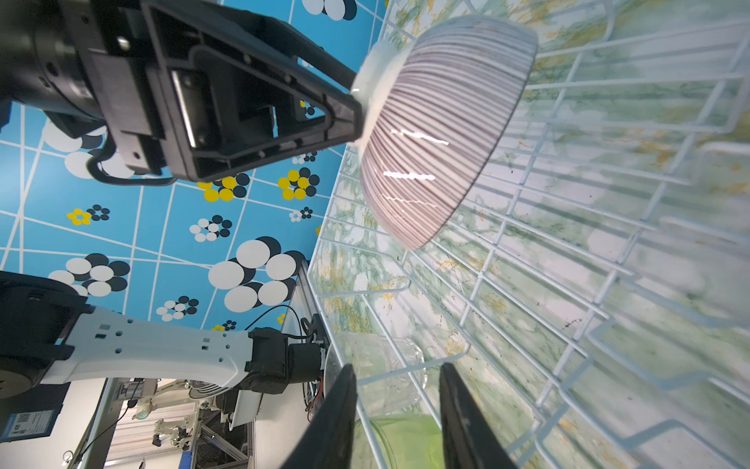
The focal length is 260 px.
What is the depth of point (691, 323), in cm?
14.1
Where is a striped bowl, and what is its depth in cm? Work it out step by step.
Location: (457, 90)
Opposite edges: (386, 98), (492, 150)
Apparent size = √((492 - 386)² + (150 - 98)²) = 118 px
True size ≈ 4.4 cm
Depth = focal length · true size / apparent size = 260 · 4.4 / 118 = 9.7 cm
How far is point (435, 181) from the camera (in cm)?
9.4
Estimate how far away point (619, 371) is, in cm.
16.1
